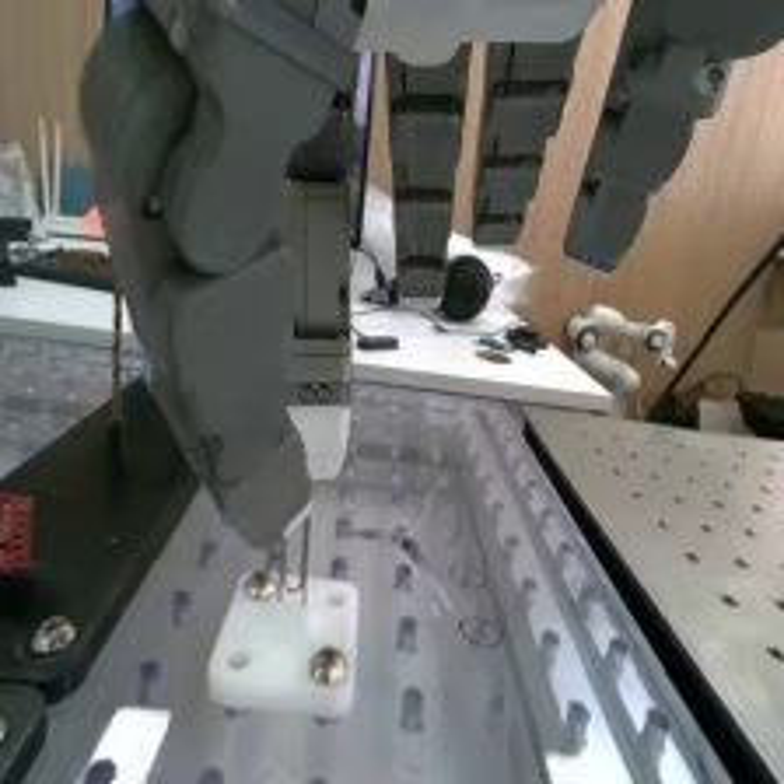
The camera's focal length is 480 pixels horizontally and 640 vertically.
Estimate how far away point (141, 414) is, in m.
0.248
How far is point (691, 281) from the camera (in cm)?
276.8
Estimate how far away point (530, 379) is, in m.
0.689
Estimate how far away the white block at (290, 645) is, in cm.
13.4
